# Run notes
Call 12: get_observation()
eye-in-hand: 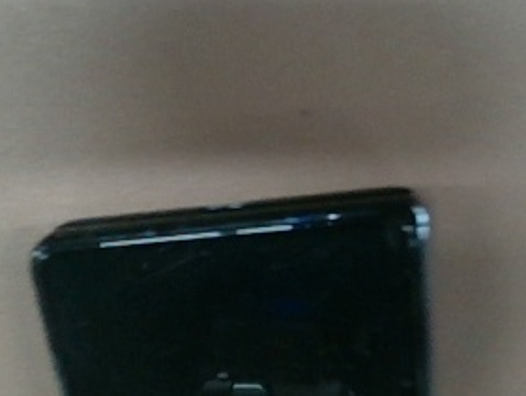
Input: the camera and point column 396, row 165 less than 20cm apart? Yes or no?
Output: Yes
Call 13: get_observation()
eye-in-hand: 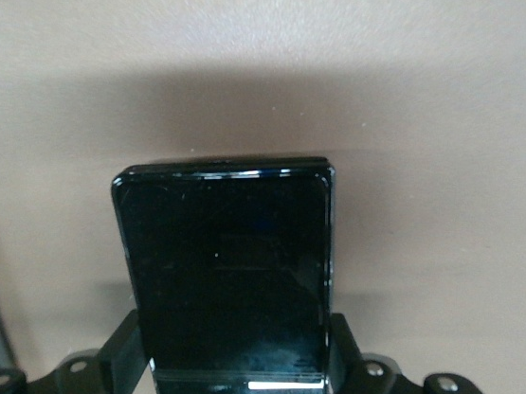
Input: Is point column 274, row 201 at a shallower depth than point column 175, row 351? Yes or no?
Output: Yes
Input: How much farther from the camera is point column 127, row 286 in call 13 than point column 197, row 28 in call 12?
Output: 3.0cm
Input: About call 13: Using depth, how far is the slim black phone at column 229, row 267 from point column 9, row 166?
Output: 9.4cm
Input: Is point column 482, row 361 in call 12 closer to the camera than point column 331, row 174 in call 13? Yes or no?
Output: No
